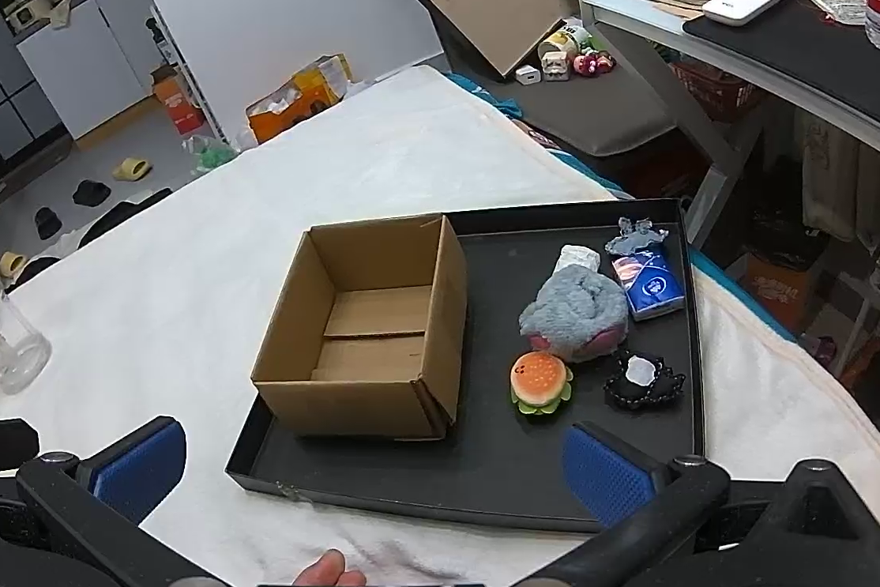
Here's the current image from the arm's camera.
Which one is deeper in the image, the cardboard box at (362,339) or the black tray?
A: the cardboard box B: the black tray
A: the cardboard box

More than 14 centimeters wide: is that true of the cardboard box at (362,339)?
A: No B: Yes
B: Yes

